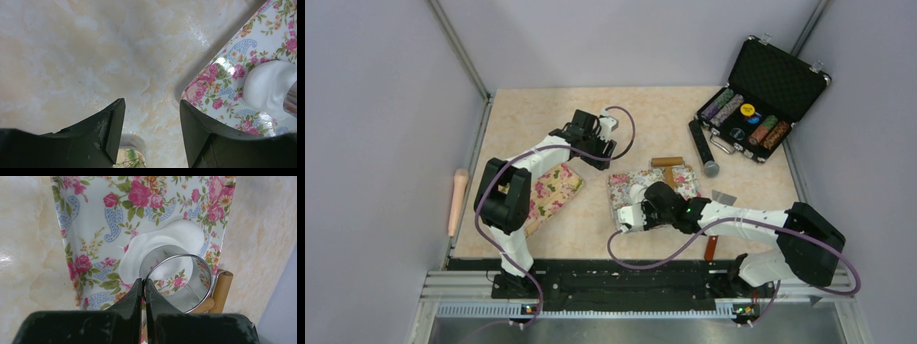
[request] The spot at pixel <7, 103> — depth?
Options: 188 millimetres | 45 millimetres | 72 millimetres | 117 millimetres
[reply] 188 millimetres
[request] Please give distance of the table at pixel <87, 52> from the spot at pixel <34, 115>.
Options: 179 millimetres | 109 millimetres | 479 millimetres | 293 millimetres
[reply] 109 millimetres
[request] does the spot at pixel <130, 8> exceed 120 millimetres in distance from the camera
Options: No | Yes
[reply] Yes
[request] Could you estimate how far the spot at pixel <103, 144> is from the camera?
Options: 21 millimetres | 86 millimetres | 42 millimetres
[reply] 86 millimetres
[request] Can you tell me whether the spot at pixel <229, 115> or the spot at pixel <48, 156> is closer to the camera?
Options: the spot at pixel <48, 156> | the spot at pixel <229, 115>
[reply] the spot at pixel <48, 156>
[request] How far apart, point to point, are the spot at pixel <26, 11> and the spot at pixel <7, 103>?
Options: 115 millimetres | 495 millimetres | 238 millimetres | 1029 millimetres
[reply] 115 millimetres
